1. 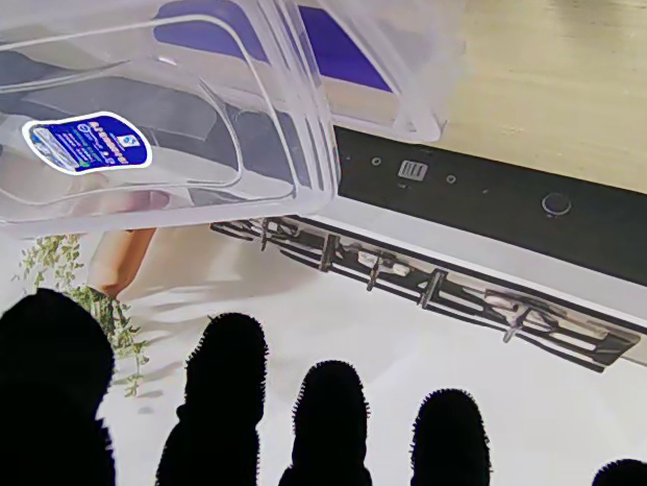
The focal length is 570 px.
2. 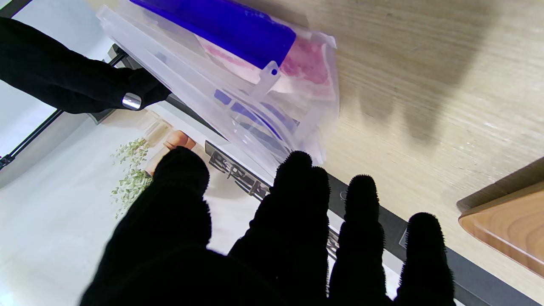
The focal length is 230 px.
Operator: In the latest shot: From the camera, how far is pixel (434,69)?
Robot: 4.5 inches
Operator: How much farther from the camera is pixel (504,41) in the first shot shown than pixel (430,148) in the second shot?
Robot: 4.9 inches
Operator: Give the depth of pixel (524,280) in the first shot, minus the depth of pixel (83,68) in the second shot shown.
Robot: 11.5 inches
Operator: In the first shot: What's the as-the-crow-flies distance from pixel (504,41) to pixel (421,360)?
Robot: 11.2 inches
